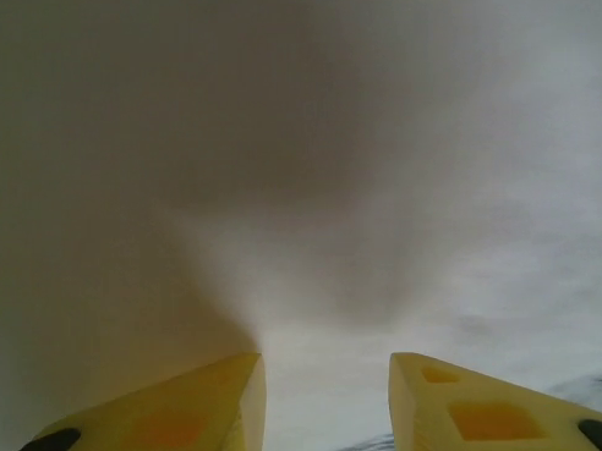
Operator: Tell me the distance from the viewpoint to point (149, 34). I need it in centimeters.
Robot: 6.4 centimeters or so.
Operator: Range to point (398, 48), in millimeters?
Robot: Depth: 78 millimeters.
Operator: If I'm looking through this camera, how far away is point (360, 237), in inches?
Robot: It's about 3.9 inches away.
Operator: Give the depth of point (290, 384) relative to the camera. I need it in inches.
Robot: 4.7 inches, roughly.
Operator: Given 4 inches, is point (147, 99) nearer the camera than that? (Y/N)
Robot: Y
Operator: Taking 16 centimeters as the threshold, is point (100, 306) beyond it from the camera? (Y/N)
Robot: N
